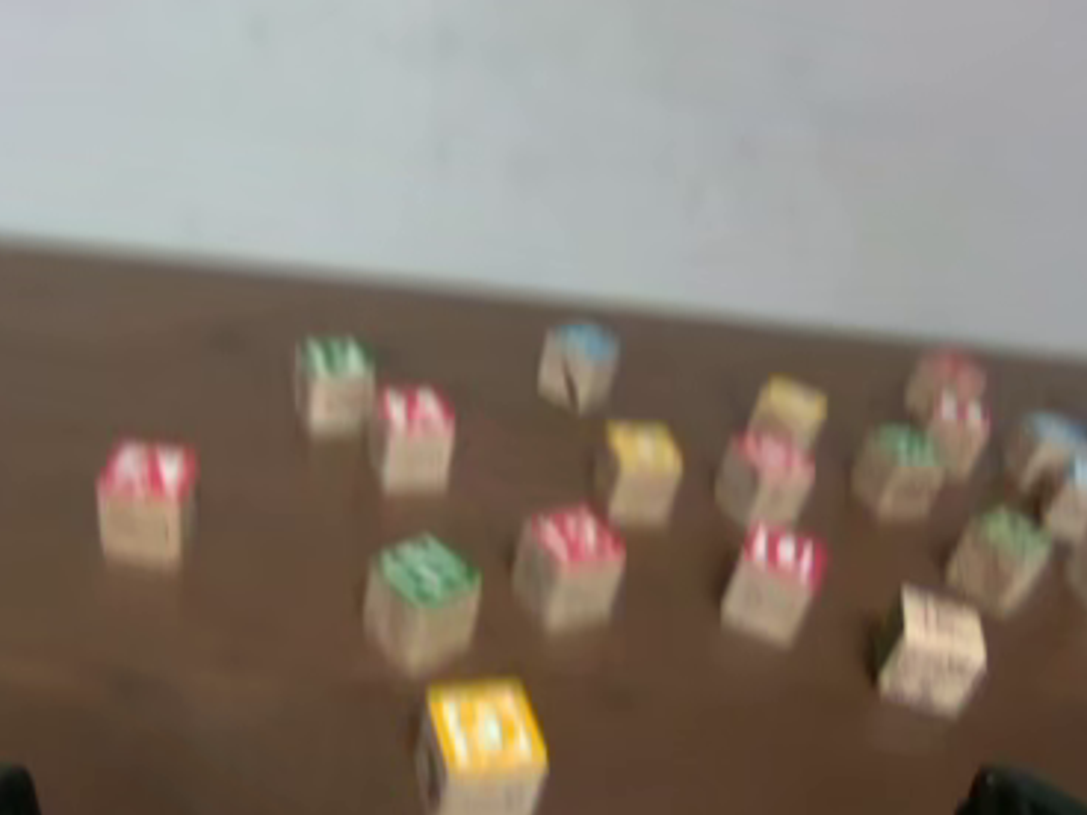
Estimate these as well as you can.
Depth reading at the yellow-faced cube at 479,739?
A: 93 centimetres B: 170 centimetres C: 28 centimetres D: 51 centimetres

C

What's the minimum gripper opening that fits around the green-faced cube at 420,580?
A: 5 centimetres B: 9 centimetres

A

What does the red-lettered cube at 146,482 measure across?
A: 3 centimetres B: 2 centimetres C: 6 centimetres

A

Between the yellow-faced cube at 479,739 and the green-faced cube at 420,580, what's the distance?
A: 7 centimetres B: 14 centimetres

A

